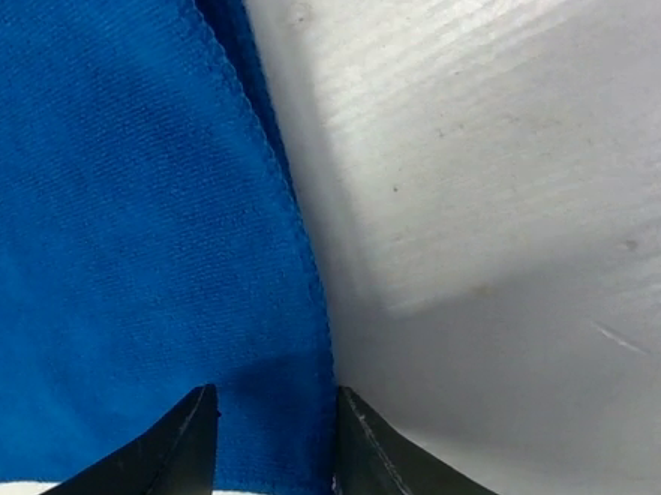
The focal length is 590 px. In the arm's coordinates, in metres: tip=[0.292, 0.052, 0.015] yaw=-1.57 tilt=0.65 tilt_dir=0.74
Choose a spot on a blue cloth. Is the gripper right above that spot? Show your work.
Blue cloth: at (45, 230)
Where the gripper would land: (286, 388)
Error right in the image ≈ -0.081 m
Error up in the image ≈ 0.033 m
Image right, in the arm's axes = (cos(yaw), sin(yaw)) = (cos(-1.57), sin(-1.57)) = (0.001, -1.000)
Image up, in the arm's axes = (-sin(yaw), cos(yaw)) = (1.000, 0.001)
Move = error right × image right + error up × image up = -0.081 × (0.001, -1.000) + 0.033 × (1.000, 0.001) = (0.033, 0.081) m
Target = tip + move = (0.292, 0.052) + (0.033, 0.081) = (0.325, 0.133) m
Length of the move = √(0.033² + 0.081²) = 0.087 m
Lined up (within 0.02 m)? 0.087 ≥ 0.02, so no
